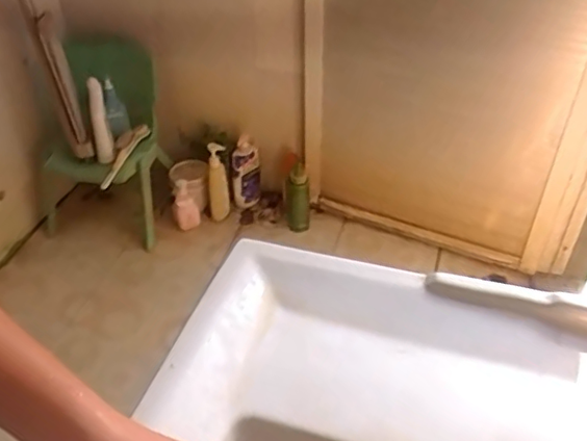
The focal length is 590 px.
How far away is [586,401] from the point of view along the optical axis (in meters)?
0.496

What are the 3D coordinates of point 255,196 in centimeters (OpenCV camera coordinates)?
(-12.0, -7.7, 186.4)

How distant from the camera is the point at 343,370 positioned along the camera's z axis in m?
0.524

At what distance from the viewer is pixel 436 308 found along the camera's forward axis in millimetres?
556

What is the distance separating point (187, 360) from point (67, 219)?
1.402 meters

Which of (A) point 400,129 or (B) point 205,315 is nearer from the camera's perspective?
(B) point 205,315

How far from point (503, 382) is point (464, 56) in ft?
3.473

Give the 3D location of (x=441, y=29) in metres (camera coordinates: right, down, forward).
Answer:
(0.347, -0.446, 1.382)

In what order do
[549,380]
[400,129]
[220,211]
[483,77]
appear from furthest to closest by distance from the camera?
[220,211] > [400,129] > [483,77] > [549,380]

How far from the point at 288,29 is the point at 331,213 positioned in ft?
1.832

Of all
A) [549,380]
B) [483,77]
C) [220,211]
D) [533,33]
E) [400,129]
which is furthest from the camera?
[220,211]

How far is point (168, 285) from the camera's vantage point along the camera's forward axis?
1667 mm

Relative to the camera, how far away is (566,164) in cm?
138.8

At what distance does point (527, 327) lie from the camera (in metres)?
0.532

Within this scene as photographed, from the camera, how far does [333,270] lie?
1.949ft

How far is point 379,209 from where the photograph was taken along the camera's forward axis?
173.4cm

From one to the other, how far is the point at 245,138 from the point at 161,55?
344mm

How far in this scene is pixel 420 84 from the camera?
4.941ft

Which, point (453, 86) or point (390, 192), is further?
point (390, 192)

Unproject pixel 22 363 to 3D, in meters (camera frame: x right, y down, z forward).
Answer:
(-0.162, 0.086, 0.354)

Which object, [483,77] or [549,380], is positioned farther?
[483,77]

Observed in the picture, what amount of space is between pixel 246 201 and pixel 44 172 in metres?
0.600

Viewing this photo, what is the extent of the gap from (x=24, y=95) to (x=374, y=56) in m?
0.926
